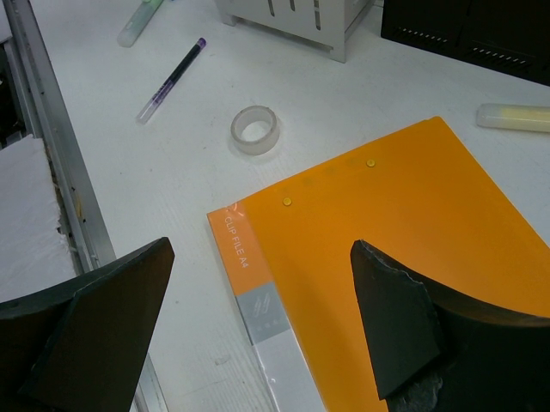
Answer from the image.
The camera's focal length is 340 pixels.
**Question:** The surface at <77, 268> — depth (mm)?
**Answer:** 345 millimeters.

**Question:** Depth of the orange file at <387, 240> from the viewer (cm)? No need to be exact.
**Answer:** 29 centimeters.

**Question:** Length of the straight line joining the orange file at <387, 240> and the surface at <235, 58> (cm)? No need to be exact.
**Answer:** 30 centimeters.

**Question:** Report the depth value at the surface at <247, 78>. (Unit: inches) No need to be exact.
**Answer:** 16 inches.

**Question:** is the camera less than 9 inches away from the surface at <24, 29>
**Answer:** No.

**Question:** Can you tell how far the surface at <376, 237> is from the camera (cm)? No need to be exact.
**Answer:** 29 centimeters.

